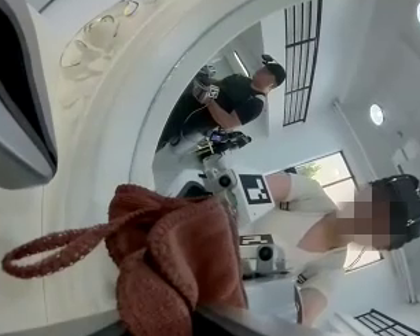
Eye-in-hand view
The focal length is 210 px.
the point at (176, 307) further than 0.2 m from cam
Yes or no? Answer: No
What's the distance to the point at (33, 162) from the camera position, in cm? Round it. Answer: Estimated at 7 cm.
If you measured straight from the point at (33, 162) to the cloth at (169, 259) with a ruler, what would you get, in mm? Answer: Roughly 72 mm in a straight line.
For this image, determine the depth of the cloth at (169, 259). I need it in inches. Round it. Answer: 3 in.
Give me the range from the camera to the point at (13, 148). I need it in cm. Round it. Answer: It's about 6 cm away.
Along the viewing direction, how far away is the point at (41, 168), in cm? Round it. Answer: About 7 cm from the camera.
